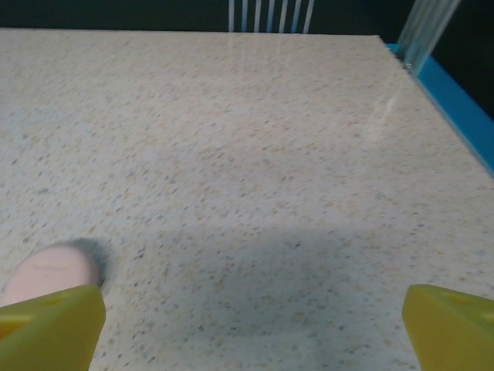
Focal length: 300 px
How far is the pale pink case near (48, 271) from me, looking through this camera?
~17.7 cm.
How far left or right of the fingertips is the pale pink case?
Left: 12.0 cm.
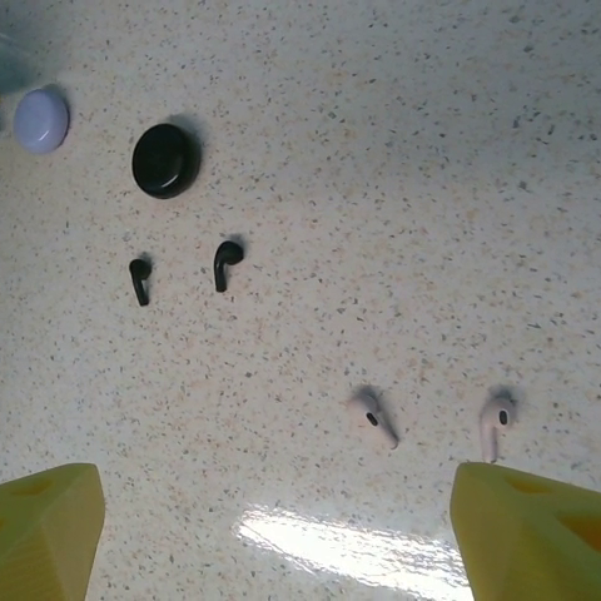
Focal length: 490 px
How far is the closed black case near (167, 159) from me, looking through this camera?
~31.4 cm.
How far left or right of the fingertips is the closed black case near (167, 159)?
Left: 6.8 cm.
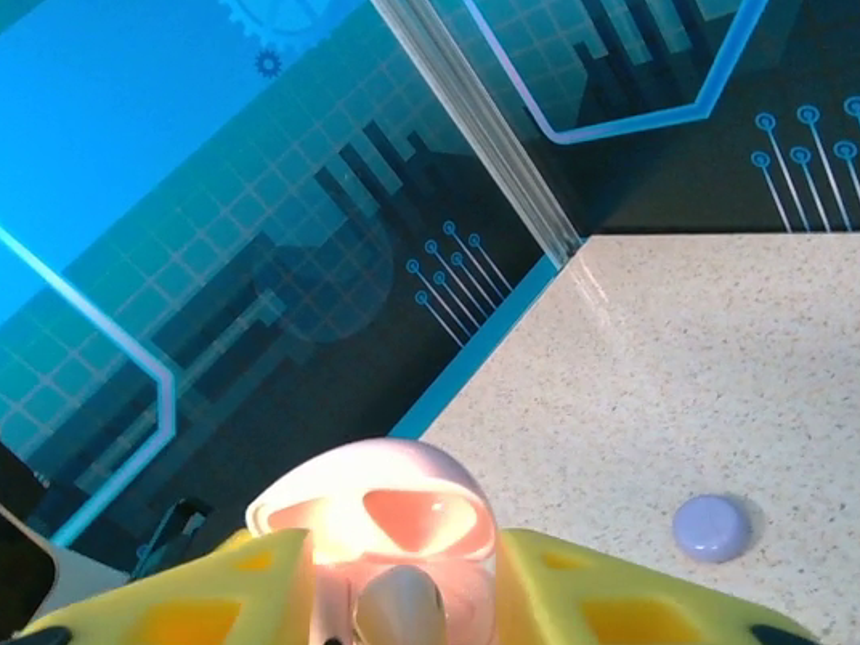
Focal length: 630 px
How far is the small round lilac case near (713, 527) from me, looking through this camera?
~42.9 cm.
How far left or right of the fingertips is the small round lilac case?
Right: 21.6 cm.
